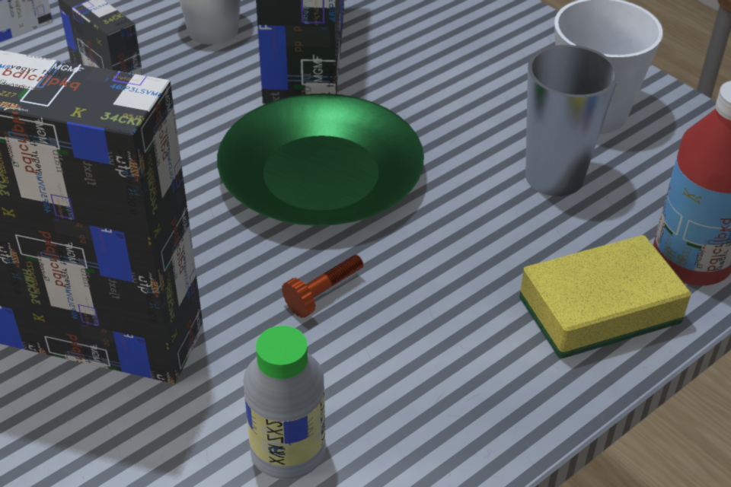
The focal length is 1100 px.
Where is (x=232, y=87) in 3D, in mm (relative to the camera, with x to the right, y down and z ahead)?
(-120, -141, 995)

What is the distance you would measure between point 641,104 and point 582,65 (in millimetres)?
142

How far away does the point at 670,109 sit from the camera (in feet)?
3.213

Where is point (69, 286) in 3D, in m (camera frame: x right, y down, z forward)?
(-0.190, 0.028, 0.706)

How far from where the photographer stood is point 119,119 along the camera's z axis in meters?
0.608

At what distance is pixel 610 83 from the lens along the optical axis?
84.4 centimetres

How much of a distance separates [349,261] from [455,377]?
0.120 meters

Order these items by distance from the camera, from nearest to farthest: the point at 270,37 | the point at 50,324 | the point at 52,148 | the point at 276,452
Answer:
the point at 52,148 → the point at 276,452 → the point at 50,324 → the point at 270,37

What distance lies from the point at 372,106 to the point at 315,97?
51 millimetres

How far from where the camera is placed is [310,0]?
0.902 metres

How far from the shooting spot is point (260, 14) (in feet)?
2.994

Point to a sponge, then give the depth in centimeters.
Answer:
(603, 296), 77.0 centimeters

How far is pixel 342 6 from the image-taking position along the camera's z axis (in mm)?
1042

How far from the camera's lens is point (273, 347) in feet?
2.103

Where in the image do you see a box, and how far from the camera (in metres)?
(100,36), 0.921 metres

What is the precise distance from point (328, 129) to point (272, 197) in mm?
97

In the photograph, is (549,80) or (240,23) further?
(240,23)

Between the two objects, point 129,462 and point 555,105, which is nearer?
point 129,462

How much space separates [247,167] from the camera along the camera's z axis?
0.899 metres
